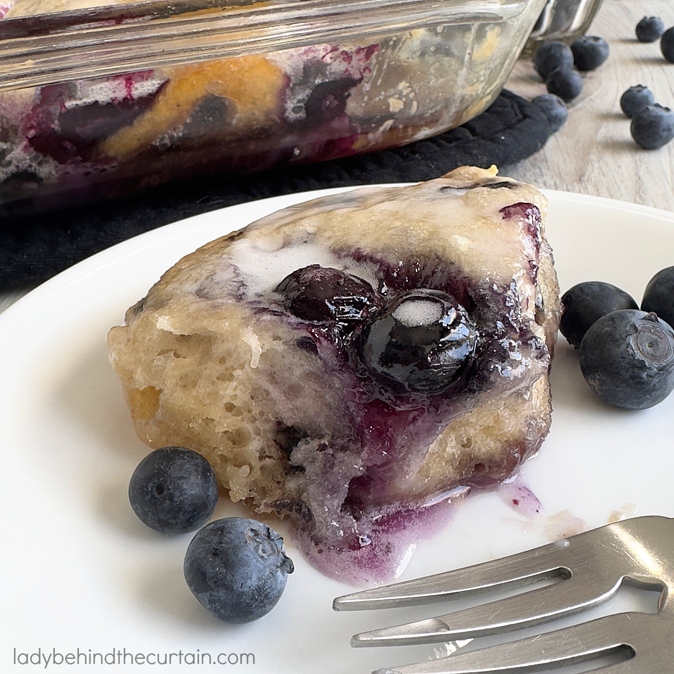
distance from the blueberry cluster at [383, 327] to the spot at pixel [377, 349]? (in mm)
My estimate is 3 millimetres.

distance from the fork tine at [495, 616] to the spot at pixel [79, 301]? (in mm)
My estimate is 103 millimetres.

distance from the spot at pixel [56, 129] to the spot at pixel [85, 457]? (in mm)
My estimate is 88 millimetres.

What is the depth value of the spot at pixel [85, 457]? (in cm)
About 20 centimetres.

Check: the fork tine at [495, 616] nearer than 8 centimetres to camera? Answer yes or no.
no

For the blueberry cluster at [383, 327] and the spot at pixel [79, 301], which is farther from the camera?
The spot at pixel [79, 301] is farther.

